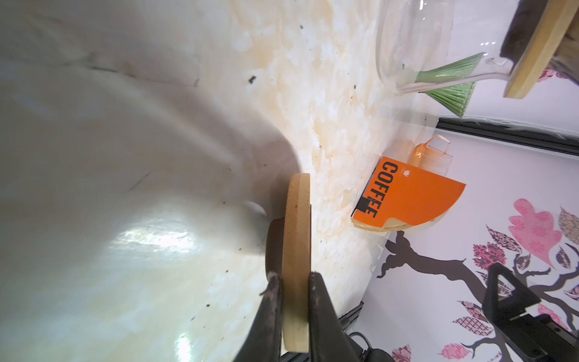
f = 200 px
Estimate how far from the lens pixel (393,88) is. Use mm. 275 millimetres
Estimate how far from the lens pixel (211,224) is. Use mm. 119 millimetres
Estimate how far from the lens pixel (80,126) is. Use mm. 67 millimetres
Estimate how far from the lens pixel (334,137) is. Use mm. 196 millimetres
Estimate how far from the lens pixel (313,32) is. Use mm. 132 millimetres
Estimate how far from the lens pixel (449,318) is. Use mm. 633 millimetres
